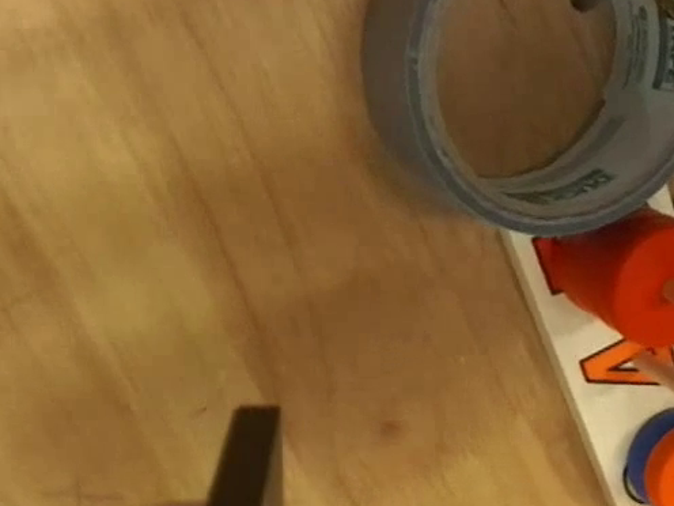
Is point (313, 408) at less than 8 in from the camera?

No

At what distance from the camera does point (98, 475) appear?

Its depth is about 12.0 in.

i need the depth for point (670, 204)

Roughly 12.3 in from the viewpoint.

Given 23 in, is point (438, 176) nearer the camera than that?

Yes

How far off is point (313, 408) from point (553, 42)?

5.3 in or so.

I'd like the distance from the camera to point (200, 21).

Estimated at 10.9 in.

